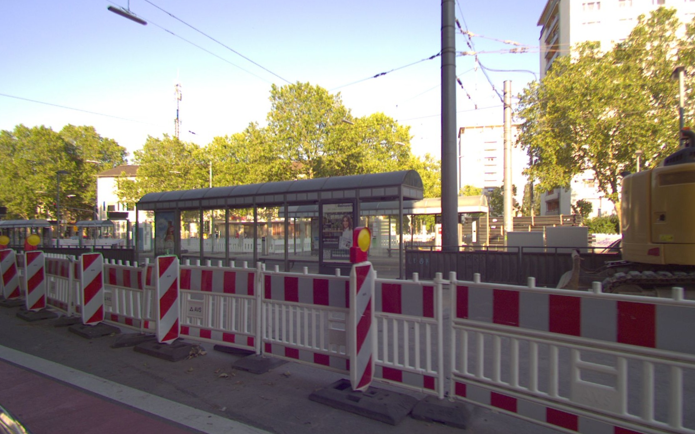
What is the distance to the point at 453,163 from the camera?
1054 centimetres

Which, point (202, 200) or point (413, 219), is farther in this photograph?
point (413, 219)

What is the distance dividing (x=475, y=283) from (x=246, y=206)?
9.53 m

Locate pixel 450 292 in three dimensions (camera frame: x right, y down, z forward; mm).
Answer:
(2267, 1605, 9082)

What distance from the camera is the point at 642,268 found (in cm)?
590

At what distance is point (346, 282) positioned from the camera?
11.0 metres

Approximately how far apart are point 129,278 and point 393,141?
4812 centimetres

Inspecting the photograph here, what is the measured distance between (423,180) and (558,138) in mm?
27992

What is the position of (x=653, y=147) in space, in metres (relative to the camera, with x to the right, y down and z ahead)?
(22.08, -4.85, 30.02)

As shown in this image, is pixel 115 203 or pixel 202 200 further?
pixel 115 203

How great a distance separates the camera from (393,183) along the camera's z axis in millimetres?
11072

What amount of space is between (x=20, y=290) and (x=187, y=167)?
203 ft

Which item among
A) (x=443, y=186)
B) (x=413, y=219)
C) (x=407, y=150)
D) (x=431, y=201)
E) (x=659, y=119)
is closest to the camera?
(x=443, y=186)

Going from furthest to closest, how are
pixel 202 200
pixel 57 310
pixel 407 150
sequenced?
pixel 407 150 → pixel 202 200 → pixel 57 310

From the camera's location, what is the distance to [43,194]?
241 ft

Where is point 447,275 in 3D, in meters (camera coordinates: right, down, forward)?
(2.49, 1.43, 10.32)

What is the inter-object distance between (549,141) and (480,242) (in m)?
26.1

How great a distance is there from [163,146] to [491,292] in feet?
210

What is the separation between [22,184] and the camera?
233 feet

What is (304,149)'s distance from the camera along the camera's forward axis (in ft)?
149

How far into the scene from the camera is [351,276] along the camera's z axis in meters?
11.7

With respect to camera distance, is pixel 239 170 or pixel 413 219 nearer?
pixel 413 219

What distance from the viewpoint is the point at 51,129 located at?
256 ft
